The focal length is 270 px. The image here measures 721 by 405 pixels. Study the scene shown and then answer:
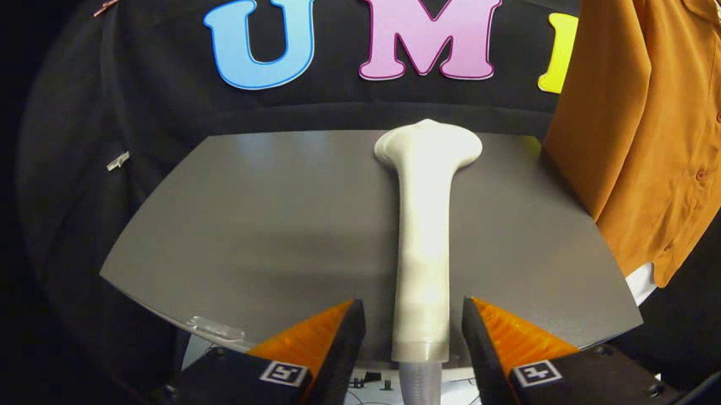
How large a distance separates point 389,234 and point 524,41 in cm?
71.4

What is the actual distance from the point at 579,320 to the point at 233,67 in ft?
2.799

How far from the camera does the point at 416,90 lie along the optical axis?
2.162 ft

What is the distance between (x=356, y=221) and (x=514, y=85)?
2.263 ft

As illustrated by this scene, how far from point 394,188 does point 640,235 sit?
1.069 ft

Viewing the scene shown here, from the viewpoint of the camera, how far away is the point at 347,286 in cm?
19.6

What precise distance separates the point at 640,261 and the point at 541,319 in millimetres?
303

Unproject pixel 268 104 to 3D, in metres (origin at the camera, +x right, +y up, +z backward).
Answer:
(-0.268, 0.301, -0.689)

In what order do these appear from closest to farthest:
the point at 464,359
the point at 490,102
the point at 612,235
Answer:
the point at 464,359, the point at 612,235, the point at 490,102

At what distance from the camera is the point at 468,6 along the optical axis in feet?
1.526

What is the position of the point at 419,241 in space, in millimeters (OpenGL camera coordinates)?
(39, -30, -180)

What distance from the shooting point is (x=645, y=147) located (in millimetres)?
140

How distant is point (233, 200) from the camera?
282 mm

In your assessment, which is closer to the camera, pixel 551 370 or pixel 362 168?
pixel 551 370

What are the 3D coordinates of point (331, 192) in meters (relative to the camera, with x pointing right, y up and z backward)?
(-0.030, 0.011, -0.280)

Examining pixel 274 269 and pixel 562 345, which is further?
pixel 274 269

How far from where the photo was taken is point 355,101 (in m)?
0.690

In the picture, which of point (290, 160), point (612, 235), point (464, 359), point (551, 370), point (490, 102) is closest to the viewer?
point (551, 370)

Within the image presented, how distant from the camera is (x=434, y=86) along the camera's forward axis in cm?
64.6

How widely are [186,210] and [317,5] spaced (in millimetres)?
589

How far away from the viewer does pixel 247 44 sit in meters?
0.553

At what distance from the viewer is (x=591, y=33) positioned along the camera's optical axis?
0.137m
